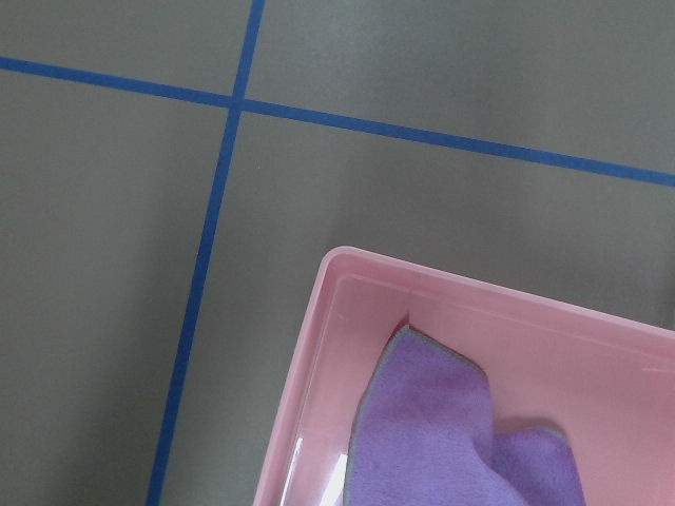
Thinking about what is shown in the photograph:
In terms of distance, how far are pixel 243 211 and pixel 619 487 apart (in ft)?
1.158

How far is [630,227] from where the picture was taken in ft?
1.267

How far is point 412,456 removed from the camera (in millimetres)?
333

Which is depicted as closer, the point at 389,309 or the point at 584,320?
the point at 584,320

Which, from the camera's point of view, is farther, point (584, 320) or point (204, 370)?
point (204, 370)

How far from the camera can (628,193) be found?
38.9cm

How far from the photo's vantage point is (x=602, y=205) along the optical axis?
38.8 cm

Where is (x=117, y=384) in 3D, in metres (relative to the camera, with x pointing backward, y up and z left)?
(-0.371, -0.101, 0.168)

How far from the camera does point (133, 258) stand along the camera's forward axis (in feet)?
1.248

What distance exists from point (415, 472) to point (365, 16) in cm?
35.3

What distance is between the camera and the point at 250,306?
1.239 ft

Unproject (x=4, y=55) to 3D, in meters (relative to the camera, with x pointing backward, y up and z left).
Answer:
(-0.396, 0.160, 0.273)

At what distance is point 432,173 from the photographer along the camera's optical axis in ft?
1.278

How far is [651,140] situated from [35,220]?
496 mm

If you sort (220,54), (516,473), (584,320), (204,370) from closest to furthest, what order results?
(584,320) < (516,473) < (204,370) < (220,54)

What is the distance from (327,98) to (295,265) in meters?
0.137

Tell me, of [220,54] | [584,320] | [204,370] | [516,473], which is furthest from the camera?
[220,54]

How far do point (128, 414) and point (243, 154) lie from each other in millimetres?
219

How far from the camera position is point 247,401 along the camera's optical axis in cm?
37.1

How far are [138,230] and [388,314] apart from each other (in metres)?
0.206

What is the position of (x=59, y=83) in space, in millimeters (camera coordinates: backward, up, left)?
(-394, 136, 226)

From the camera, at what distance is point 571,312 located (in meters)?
0.283

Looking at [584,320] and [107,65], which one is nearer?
[584,320]
